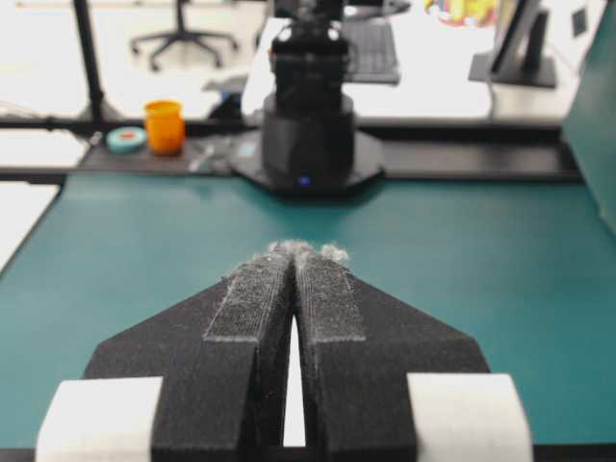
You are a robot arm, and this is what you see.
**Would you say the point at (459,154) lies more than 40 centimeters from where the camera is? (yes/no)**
Yes.

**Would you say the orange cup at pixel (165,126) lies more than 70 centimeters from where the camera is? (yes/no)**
Yes.

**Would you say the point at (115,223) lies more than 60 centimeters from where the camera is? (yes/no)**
Yes.

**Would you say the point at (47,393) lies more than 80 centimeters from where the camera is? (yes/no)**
No.

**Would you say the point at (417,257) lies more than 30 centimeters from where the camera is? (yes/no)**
Yes.

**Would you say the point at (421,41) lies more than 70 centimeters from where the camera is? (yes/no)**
Yes.

